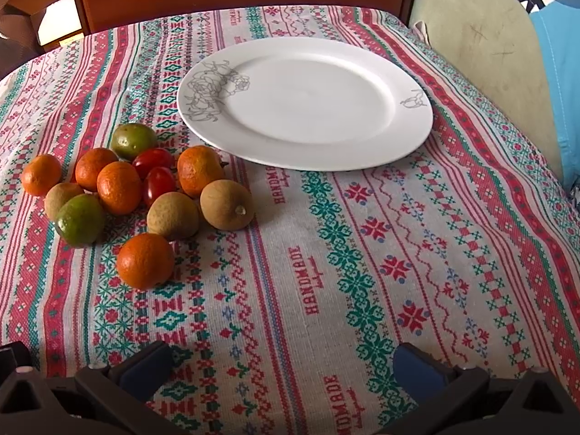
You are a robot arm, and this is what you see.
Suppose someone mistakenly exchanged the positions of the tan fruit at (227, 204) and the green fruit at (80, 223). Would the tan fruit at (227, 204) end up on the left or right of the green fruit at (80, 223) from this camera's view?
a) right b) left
b
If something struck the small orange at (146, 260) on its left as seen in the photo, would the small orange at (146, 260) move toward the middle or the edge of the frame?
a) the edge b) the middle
b
